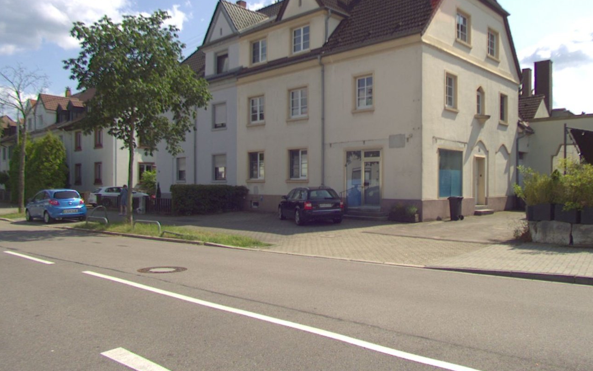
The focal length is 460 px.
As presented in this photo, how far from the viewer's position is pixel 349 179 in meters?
20.6

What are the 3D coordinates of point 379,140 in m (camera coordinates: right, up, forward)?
(3.50, 1.86, 19.16)

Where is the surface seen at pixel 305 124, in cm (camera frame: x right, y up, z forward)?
(48, 289, 2232)

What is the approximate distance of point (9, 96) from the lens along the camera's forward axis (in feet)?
78.4

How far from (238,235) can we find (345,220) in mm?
6531

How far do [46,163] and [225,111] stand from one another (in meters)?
17.9

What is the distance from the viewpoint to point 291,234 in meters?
15.0

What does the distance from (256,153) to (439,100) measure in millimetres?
10385

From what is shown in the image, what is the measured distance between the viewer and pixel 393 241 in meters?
13.0

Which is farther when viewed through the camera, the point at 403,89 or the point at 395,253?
the point at 403,89

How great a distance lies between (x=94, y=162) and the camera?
4089 centimetres

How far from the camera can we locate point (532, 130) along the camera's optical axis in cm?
2592

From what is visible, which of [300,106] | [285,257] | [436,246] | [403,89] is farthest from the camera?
[300,106]

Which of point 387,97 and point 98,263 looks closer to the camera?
point 98,263

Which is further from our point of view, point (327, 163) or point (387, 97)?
point (327, 163)

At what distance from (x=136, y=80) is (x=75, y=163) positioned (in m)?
31.9

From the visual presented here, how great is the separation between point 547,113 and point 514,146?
7061 millimetres

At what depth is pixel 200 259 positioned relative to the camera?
1014cm

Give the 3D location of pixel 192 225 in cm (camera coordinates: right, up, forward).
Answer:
(-413, -156, 1870)

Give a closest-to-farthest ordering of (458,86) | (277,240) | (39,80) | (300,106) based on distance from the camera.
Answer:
(277,240) < (458,86) < (300,106) < (39,80)

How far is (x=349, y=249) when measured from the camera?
38.7 ft

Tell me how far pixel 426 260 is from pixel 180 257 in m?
5.45

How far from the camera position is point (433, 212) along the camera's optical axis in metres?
18.3
